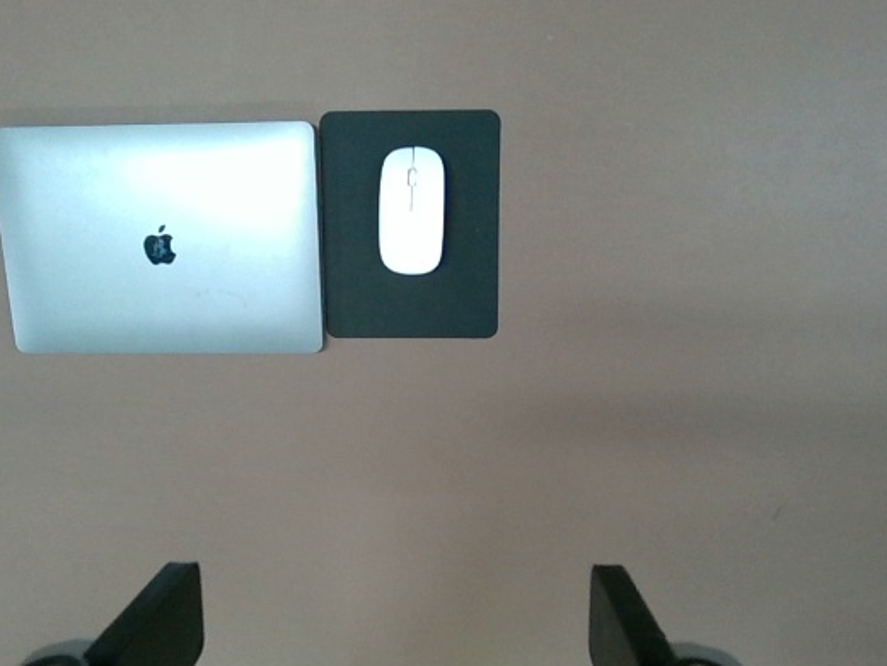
Prompt: If I tell someone standing where the camera is to look right of the white oval mouse to find the closed silver laptop, is that correct advice?
Response: no

Prompt: If the gripper is at the image centre, which way, left or right, must it move in the image to get away from the closed silver laptop?
Response: right

